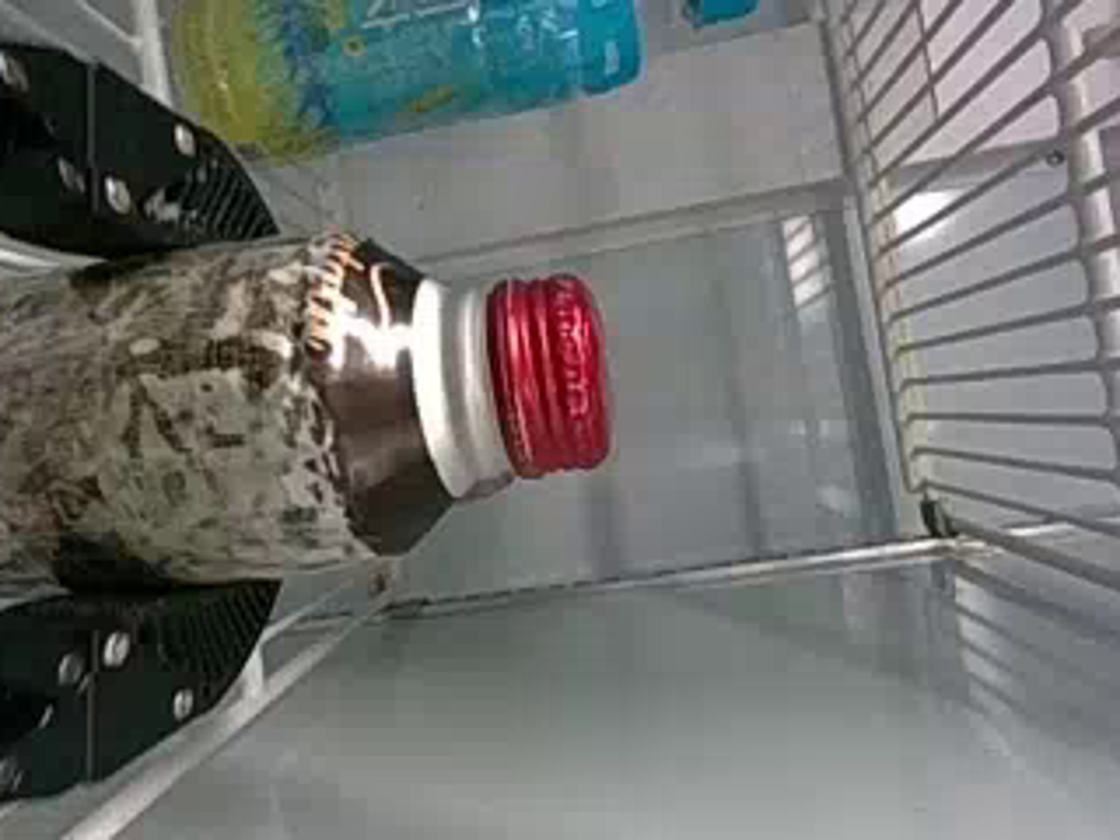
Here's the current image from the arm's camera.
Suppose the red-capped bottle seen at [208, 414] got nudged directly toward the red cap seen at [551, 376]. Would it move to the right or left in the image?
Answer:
right
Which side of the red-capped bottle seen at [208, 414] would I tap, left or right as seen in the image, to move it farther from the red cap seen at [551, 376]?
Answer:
right
